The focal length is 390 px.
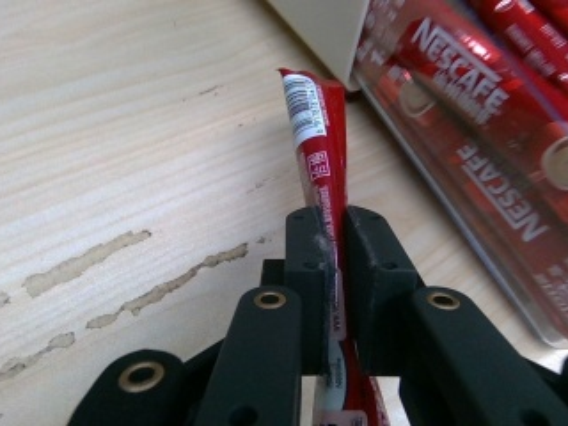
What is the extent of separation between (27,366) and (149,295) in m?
0.04

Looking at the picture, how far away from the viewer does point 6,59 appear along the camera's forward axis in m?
0.19

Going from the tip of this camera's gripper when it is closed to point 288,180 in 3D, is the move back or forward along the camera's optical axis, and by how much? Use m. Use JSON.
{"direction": "forward", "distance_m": 0.052}

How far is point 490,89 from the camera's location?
111mm

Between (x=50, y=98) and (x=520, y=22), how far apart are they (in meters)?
0.19

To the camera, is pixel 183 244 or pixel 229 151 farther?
pixel 229 151

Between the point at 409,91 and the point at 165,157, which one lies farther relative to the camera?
the point at 165,157

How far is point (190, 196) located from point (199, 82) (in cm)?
6.4

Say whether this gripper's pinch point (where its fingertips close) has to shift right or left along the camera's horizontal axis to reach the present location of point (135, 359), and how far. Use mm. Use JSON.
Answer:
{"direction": "left", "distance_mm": 37}

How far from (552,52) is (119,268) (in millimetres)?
158

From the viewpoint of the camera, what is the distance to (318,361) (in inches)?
3.18

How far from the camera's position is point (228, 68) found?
194 millimetres

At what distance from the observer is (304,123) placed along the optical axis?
0.11m

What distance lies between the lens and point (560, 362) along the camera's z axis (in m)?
0.14

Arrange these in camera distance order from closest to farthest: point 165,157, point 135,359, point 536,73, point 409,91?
point 135,359
point 536,73
point 409,91
point 165,157

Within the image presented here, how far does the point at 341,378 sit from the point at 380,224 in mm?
37

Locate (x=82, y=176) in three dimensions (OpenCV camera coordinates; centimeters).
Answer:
(-8.1, -1.5, 15.8)

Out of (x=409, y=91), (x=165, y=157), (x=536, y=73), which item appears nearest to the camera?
(x=536, y=73)

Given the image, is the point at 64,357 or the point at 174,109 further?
the point at 174,109

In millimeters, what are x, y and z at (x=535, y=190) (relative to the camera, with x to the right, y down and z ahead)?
(77, -7, 114)

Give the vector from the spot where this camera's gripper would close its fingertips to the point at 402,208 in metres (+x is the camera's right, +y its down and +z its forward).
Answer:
(0.036, -0.009, 0.049)

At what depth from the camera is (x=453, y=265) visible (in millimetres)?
151

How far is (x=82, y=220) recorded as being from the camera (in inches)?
5.87

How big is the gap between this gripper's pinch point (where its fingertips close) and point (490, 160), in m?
0.06

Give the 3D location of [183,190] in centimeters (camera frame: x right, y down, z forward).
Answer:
(-4.1, -0.9, 15.9)

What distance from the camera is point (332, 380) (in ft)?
0.28

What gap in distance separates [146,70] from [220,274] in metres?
0.11
